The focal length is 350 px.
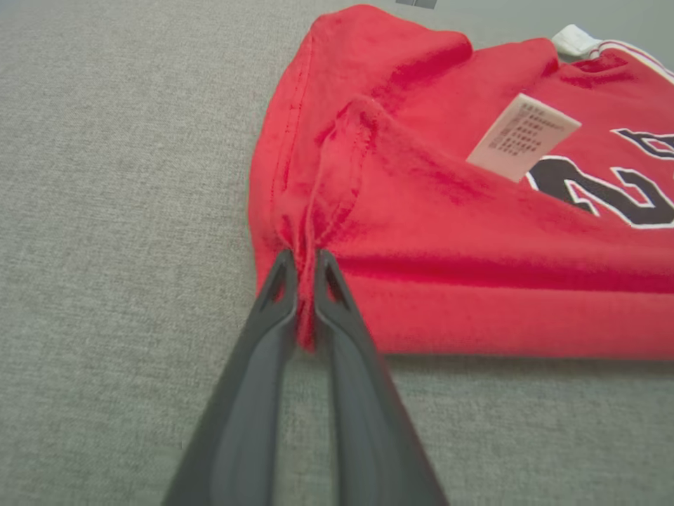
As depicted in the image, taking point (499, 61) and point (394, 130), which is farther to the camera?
point (499, 61)

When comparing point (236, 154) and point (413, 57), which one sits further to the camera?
point (413, 57)

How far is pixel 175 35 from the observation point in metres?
0.219

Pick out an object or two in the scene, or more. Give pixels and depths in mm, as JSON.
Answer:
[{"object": "white care label", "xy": [522, 136], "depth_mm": 143}]

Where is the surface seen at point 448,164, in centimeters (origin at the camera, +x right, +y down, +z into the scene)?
(4.8, -3.9, 15.5)

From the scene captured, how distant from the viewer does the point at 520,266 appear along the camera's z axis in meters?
0.138

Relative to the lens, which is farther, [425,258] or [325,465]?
[425,258]

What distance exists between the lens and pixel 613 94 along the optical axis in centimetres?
25.2

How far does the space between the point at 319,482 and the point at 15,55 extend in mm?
292

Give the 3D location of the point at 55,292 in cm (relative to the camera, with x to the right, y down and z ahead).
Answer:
(-10.1, 1.5, 11.1)

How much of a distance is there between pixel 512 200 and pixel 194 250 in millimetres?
137

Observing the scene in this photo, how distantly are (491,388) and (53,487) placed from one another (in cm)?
14.4

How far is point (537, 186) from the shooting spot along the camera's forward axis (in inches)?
7.17

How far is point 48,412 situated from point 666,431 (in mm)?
215

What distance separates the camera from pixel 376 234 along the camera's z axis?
130 millimetres

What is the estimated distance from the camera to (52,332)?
10.5 cm

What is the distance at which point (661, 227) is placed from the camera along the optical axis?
18.1cm

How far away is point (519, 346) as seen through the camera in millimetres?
122
